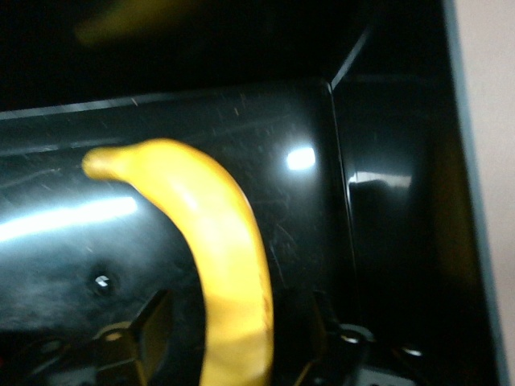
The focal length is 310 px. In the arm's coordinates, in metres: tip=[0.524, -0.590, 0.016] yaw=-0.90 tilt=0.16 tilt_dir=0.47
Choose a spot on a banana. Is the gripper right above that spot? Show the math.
Banana: pixel (179, 178)
Where the gripper would land: (240, 314)
Error right in the picture ≈ -0.025 m
Error up in the picture ≈ 0.068 m
Picture right, in the arm's axes = (cos(yaw), sin(yaw)) = (cos(-0.90), sin(-0.90)) = (0.622, -0.783)
Picture up, in the arm's axes = (-sin(yaw), cos(yaw)) = (0.783, 0.622)
Move = error right × picture right + error up × picture up = -0.025 × (0.622, -0.783) + 0.068 × (0.783, 0.622) = (0.038, 0.062) m
New position = tip + move = (0.524, -0.590) + (0.038, 0.062) = (0.562, -0.528) m
Distance to move = √(0.038² + 0.062²) = 0.073 m
Lined up (within 0.02 m)? 0.073 ≥ 0.02, so no
